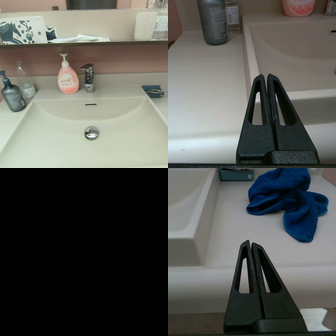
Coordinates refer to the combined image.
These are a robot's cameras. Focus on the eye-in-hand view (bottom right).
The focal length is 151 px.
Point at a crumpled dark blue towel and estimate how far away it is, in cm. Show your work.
Pixel: (289, 198)
Endpoints: (256, 179), (322, 215)
Span in the image = sqrt((322 - 256)^2 + (215 - 179)^2) = 75 px
Physical span: about 17.6 cm
Depth = focal length * physical span / span in the image = 151 * 17.6 / 75 = 35.4 cm
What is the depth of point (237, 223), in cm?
32.4
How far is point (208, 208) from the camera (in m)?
0.305
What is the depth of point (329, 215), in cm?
34.8
